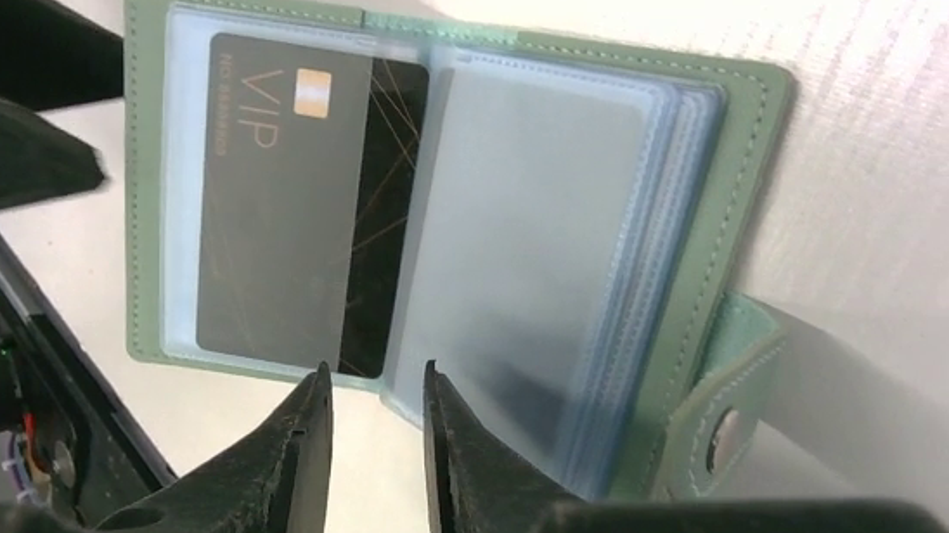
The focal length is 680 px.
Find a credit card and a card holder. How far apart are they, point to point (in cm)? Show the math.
Credit card: pixel (314, 127), depth ≈ 16.7 cm
Card holder: pixel (586, 173), depth ≈ 13.6 cm
Difference across the image ≈ 6.1 cm
Depth difference = 16.7 − 13.6 = 3.1 cm
Distance = √(difference across the image² + depth difference²) = √(6.1² + 3.1²) = 6.8 cm
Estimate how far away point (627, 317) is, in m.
0.137
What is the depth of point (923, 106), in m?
0.103
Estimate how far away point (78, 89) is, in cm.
21.0
